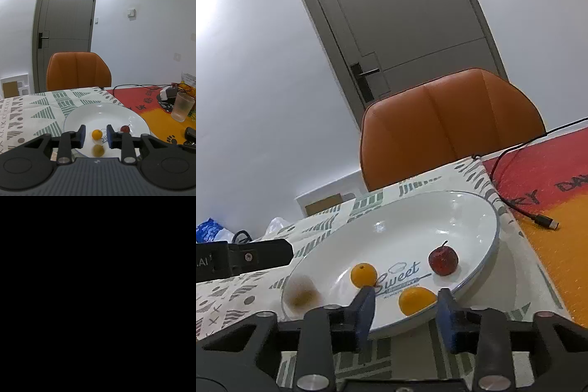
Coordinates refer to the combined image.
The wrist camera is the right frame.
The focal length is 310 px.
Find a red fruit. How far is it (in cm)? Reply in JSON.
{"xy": [442, 260], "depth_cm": 25.5}
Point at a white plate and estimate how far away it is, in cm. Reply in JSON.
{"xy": [473, 211], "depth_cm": 28.5}
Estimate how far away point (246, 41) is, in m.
1.463
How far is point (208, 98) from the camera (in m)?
1.592
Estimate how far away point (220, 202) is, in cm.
187.6
